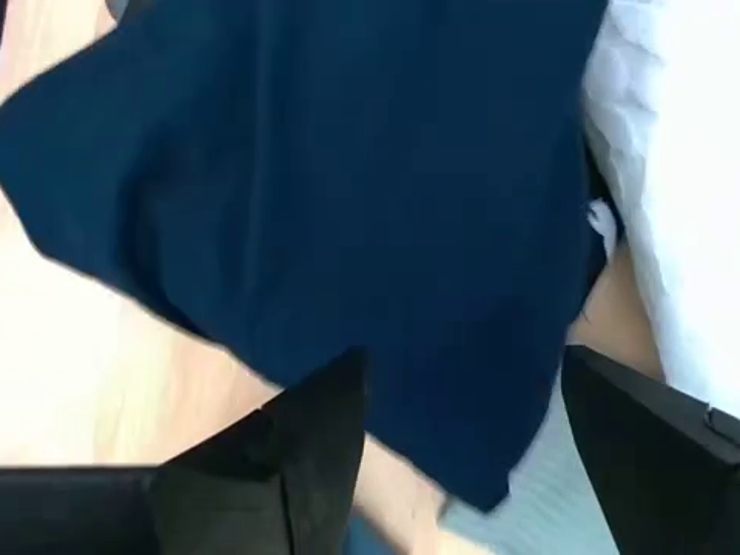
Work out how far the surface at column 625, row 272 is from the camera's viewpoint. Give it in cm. 16.1
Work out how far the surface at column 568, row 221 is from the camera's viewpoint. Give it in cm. 14.6
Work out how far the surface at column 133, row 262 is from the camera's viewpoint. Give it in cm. 17.3
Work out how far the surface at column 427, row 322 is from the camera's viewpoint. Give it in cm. 16.2
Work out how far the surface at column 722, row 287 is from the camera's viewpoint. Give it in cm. 13.2
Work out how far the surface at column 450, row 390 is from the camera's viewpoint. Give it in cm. 16.2
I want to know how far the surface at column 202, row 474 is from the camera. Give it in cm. 4.3
